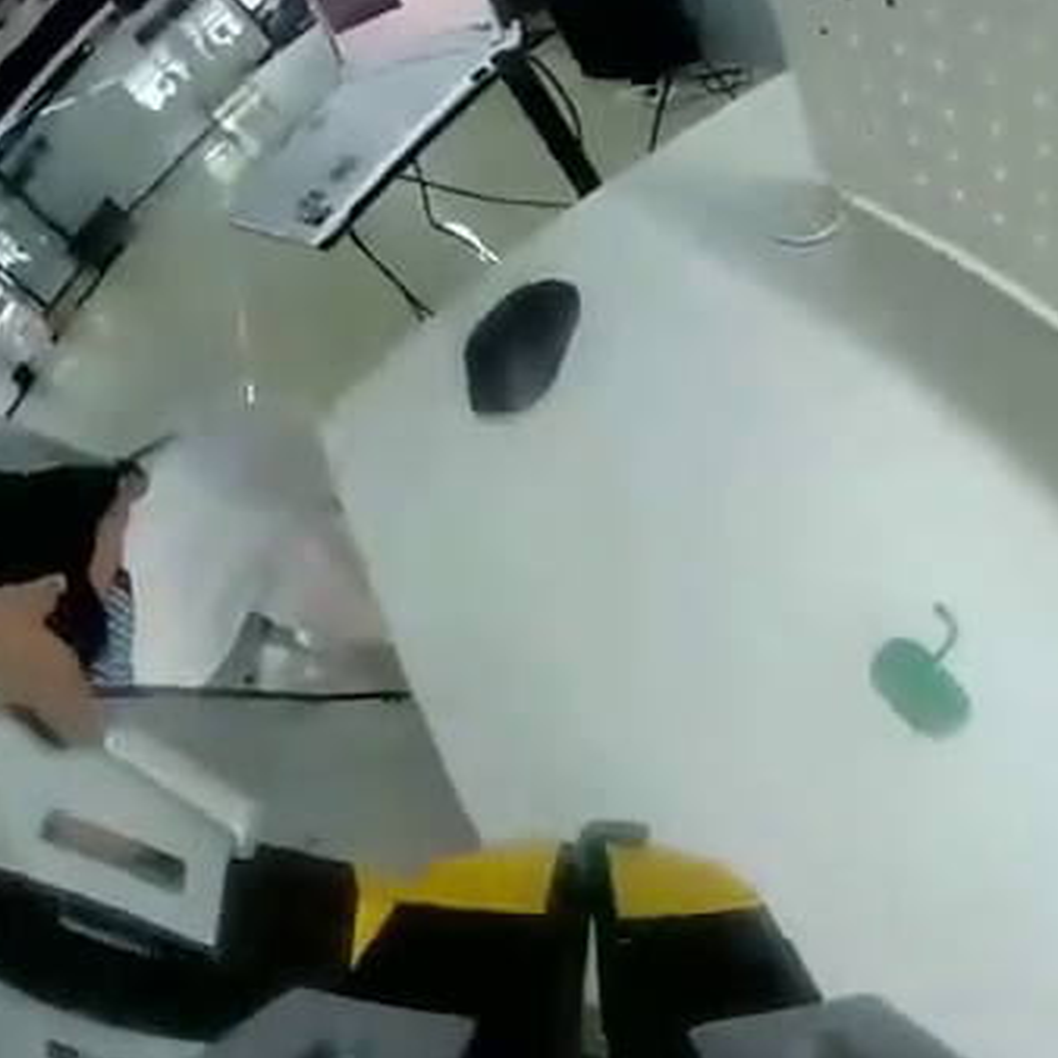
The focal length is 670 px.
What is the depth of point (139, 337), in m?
3.359
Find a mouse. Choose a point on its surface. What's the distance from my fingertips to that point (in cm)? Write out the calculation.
Where the fingertips would meet: at (630, 800), depth ~ 12.8 cm
Mouse: at (513, 356), depth ~ 39.4 cm
Ahead = object depth - fingertip depth = 39.4 - 12.8 = 26.6 cm
Right of the fingertips ~ -4.9 cm
Down from the fingertips ~ -16.0 cm
Distance = sqrt(ahead**2 + right**2 + down**2) = sqrt(26.6**2 + (-4.9)**2 + (-16.0)**2) = 31.4 cm
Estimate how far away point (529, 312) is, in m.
0.403
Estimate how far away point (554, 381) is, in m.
0.397
